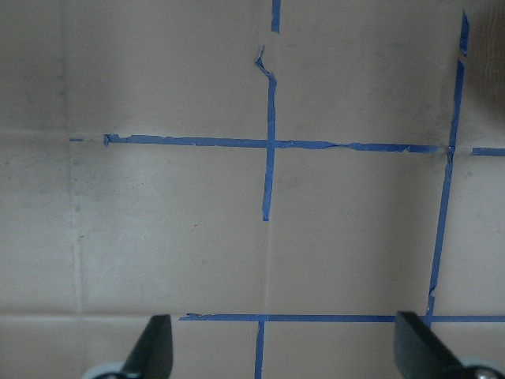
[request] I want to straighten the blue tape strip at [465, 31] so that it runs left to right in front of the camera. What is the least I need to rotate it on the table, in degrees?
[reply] About 88°
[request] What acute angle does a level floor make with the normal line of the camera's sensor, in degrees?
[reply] About 79°
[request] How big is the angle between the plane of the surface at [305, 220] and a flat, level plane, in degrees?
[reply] About 0°
